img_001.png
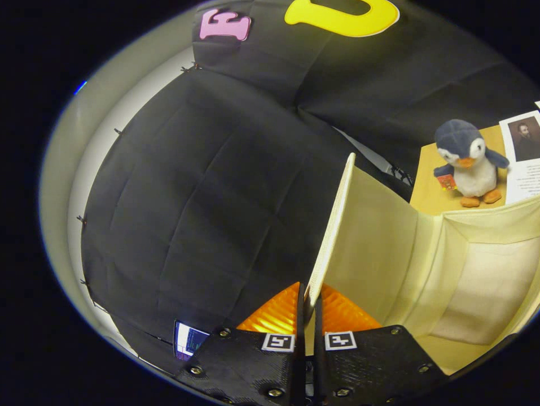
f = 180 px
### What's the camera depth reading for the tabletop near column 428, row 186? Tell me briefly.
Estimated at 0.436 m.

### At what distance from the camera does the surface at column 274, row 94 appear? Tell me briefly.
Its depth is about 0.831 m.

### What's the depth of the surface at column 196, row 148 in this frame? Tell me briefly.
About 0.813 m.

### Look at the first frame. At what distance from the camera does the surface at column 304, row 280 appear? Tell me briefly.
0.834 m from the camera.

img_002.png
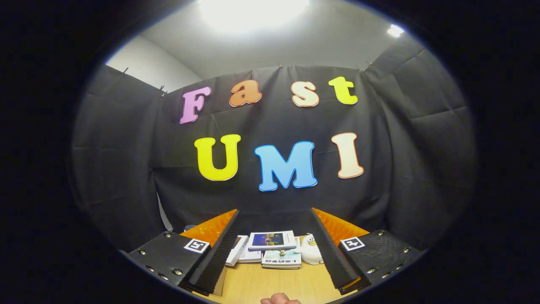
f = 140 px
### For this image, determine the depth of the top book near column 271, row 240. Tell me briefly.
Close to 0.589 m.

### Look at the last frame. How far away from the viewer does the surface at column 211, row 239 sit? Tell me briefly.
It's about 0.082 m away.

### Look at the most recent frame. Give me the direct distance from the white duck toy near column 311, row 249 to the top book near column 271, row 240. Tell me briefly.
It comes to 0.226 m.

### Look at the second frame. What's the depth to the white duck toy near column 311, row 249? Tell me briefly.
About 0.440 m.

